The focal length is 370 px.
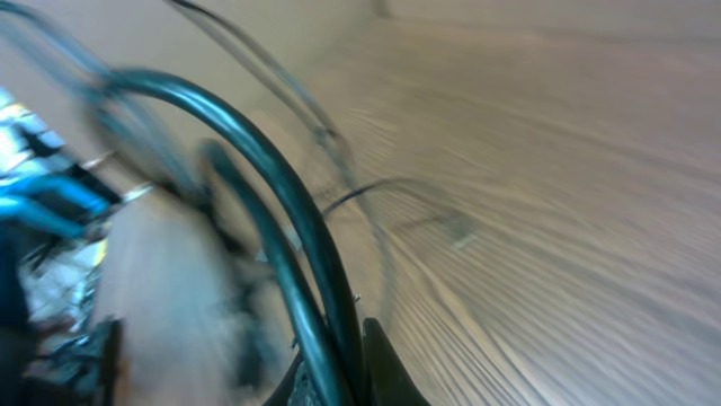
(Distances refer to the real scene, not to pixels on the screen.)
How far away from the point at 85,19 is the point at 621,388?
0.936 meters

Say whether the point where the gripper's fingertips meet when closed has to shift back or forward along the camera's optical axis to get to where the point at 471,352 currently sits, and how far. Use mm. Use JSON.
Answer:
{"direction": "forward", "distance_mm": 184}

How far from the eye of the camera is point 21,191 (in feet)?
9.150

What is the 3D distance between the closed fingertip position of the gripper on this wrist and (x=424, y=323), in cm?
23.4

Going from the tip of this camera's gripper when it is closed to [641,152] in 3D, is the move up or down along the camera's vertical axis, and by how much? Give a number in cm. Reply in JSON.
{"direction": "up", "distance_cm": 7.8}

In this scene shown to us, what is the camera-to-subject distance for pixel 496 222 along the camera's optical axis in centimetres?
34.7

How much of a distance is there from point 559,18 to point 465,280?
41.8 centimetres

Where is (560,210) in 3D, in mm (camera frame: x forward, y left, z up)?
(325, -181, -8)

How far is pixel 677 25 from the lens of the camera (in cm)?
39.2

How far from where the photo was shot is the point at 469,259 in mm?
333

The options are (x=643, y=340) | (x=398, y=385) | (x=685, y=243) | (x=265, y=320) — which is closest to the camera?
(x=398, y=385)

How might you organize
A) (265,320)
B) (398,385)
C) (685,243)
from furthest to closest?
(265,320) → (685,243) → (398,385)

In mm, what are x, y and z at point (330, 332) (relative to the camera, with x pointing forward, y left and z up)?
(72, 5, -26)

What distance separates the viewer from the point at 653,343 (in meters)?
0.232

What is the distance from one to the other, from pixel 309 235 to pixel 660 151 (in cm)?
37.2

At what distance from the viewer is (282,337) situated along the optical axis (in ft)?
1.213

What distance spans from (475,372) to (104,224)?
3535mm

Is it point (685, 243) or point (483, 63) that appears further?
point (483, 63)

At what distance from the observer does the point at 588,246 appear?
29.2 cm

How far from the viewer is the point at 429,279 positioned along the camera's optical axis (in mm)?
338

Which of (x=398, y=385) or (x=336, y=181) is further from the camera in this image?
(x=336, y=181)

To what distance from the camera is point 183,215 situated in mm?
659

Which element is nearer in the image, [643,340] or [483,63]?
[643,340]

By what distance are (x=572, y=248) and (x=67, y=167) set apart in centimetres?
358.5

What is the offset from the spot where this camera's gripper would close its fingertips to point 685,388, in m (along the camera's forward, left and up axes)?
(0.117, -0.191, -0.074)

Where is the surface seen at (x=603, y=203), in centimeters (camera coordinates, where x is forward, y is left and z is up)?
(31.0, -21.0, -0.2)

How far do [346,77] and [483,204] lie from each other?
1.569 ft
